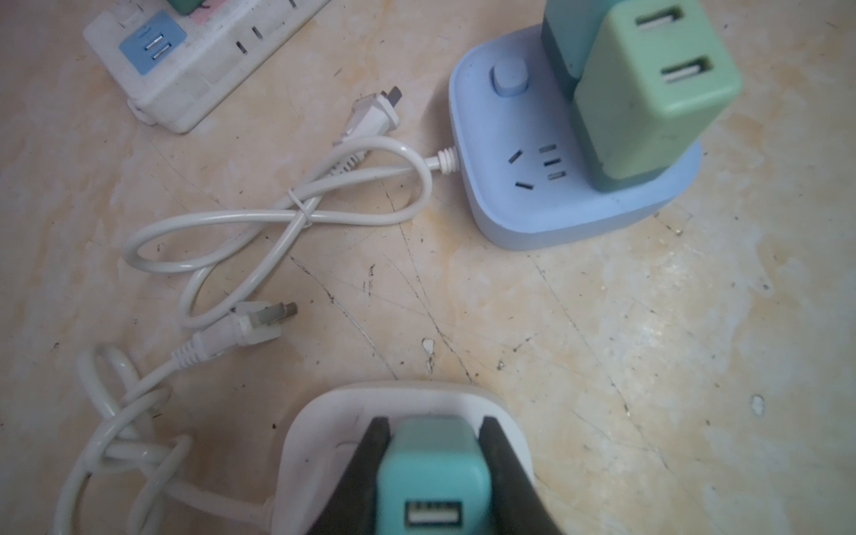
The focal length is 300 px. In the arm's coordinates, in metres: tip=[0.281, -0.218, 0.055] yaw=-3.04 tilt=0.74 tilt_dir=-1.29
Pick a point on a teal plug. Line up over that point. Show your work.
Teal plug: at (433, 468)
Where the gripper would land: (432, 434)
Error right in the picture ≈ 0.005 m
Error up in the picture ≈ 0.000 m
Picture right, in the arm's axes = (cos(yaw), sin(yaw)) = (cos(-3.04), sin(-3.04)) = (-0.995, -0.101)
Picture up, in the arm's axes = (-sin(yaw), cos(yaw)) = (0.101, -0.995)
Move = error right × picture right + error up × picture up = 0.005 × (-0.995, -0.101) + 0.000 × (0.101, -0.995) = (-0.005, -0.001) m
Target = tip + move = (0.281, -0.218) + (-0.005, -0.001) = (0.276, -0.219) m
Length of the move = √((-0.005)² + (-0.001)²) = 0.005 m
Lined up to begin with (within 0.02 m)? 0.005 < 0.02, so yes
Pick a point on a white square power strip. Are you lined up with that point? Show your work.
White square power strip: at (325, 417)
Where the gripper would land: (432, 434)
Error right in the picture ≈ -0.046 m
Error up in the picture ≈ 0.000 m
Picture right, in the arm's axes = (cos(yaw), sin(yaw)) = (cos(-3.04), sin(-3.04)) = (-0.995, -0.101)
Picture up, in the arm's axes = (-sin(yaw), cos(yaw)) = (0.101, -0.995)
Move = error right × picture right + error up × picture up = -0.046 × (-0.995, -0.101) + 0.000 × (0.101, -0.995) = (0.046, 0.005) m
Target = tip + move = (0.281, -0.218) + (0.046, 0.005) = (0.327, -0.213) m
Length of the move = √(0.046² + 0.005²) = 0.046 m
Lined up (within 0.02 m)? 0.046 ≥ 0.02, so no
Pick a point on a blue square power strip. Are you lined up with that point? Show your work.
Blue square power strip: at (509, 194)
Where the gripper would land: (432, 434)
Error right in the picture ≈ 0.031 m
Error up in the picture ≈ 0.084 m
Picture right, in the arm's axes = (cos(yaw), sin(yaw)) = (cos(-3.04), sin(-3.04)) = (-0.995, -0.101)
Picture up, in the arm's axes = (-sin(yaw), cos(yaw)) = (0.101, -0.995)
Move = error right × picture right + error up × picture up = 0.031 × (-0.995, -0.101) + 0.084 × (0.101, -0.995) = (-0.022, -0.087) m
Target = tip + move = (0.281, -0.218) + (-0.022, -0.087) = (0.259, -0.305) m
Length of the move = √((-0.022)² + (-0.087)²) = 0.090 m
Lined up (within 0.02 m)? 0.090 ≥ 0.02, so no
